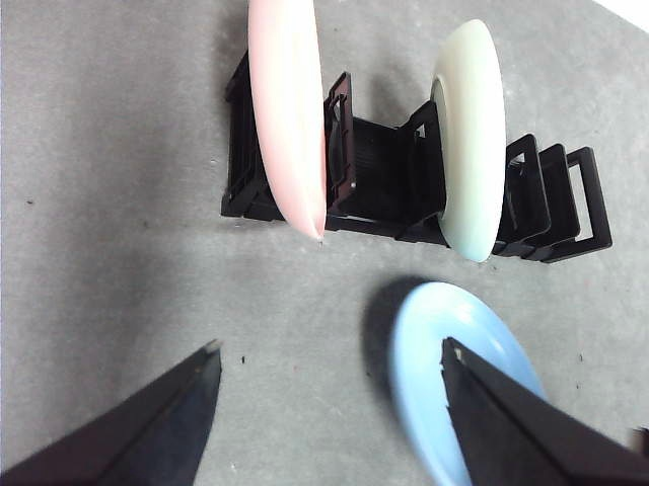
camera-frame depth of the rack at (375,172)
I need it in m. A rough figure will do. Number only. 0.45
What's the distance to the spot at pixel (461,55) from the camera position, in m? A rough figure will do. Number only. 0.33
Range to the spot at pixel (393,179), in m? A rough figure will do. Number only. 0.46
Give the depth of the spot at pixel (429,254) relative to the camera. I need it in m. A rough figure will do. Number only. 0.47
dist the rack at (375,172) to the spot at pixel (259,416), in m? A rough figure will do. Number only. 0.25
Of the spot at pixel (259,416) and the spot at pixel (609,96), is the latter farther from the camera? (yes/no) Yes.
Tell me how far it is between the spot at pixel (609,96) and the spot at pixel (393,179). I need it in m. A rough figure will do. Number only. 0.50
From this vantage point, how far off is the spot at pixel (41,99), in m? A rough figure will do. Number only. 0.33
